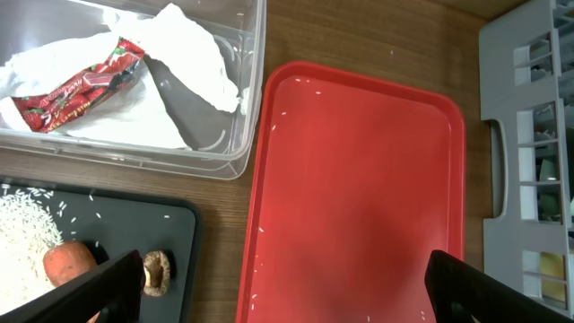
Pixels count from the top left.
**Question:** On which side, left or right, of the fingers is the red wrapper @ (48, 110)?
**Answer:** Left, as far as I can tell.

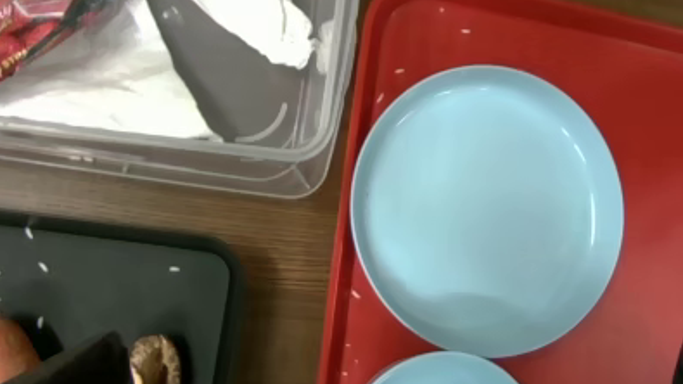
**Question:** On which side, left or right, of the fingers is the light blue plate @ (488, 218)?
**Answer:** Right, as far as I can tell.

